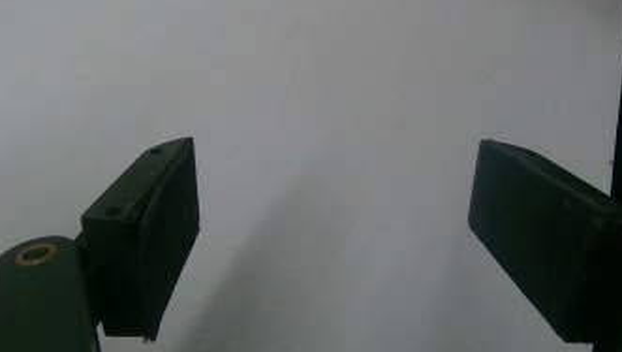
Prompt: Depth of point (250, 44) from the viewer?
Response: Approx. 192 mm.

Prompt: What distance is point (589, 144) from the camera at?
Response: Approx. 194 mm.

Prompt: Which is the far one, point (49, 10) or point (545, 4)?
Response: Point (545, 4).

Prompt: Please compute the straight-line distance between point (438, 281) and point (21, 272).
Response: Approx. 131 mm.

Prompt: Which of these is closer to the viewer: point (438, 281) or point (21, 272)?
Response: Point (21, 272).

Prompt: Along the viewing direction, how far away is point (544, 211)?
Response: Approx. 82 mm.

